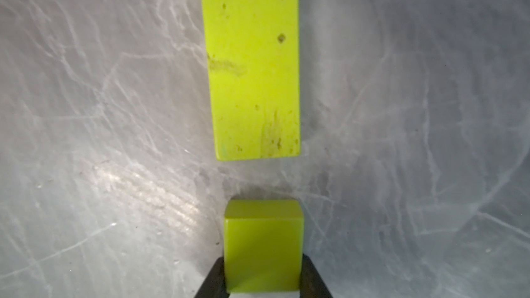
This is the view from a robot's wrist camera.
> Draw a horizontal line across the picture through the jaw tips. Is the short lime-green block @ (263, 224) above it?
yes
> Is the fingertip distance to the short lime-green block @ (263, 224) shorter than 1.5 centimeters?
no
